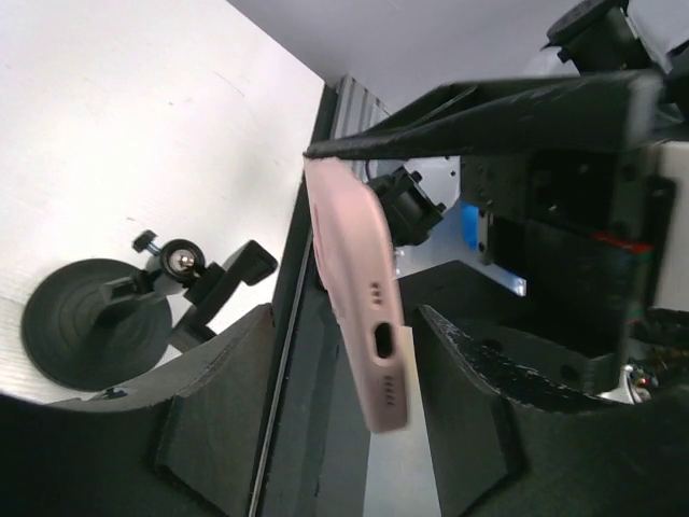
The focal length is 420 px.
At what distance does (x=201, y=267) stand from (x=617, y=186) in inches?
8.09

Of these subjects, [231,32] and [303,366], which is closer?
[303,366]

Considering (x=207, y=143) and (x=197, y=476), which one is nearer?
(x=197, y=476)

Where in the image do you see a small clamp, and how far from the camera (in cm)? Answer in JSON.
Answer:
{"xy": [205, 275], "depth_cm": 24.0}

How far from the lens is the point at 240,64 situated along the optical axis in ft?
1.845

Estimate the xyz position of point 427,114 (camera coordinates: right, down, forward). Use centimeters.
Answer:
(3.7, -6.9, 19.3)

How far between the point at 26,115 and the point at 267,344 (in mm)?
375

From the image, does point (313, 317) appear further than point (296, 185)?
No

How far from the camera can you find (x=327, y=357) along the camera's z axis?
1.646ft

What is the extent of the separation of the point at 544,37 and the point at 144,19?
0.555 m

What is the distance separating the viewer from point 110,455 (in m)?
0.053

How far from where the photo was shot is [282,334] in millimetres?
480

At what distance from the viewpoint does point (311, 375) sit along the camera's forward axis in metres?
0.480

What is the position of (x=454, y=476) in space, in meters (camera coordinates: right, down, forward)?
(0.024, 0.048, 0.095)

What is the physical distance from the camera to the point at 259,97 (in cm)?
56.8

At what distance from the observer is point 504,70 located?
68.3cm

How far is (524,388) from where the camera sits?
7.7 centimetres

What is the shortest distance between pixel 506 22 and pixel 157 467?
72.6 cm
